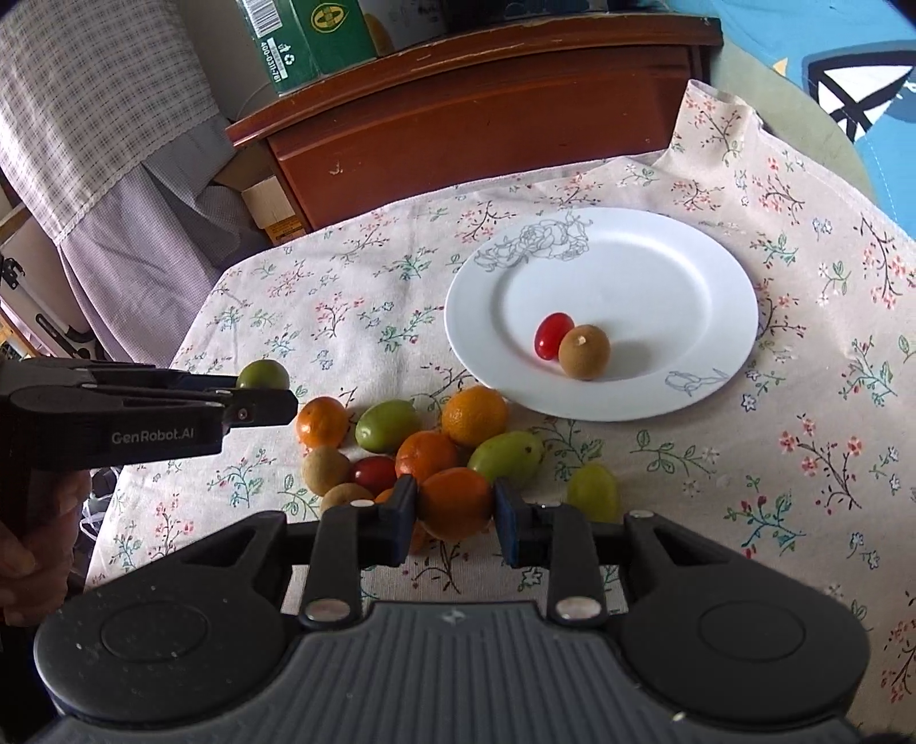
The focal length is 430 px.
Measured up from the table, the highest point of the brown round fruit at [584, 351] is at 1.1 inches.
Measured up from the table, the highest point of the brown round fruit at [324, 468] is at 1.0 inches.
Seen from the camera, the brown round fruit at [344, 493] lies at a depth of 7.8 inches.
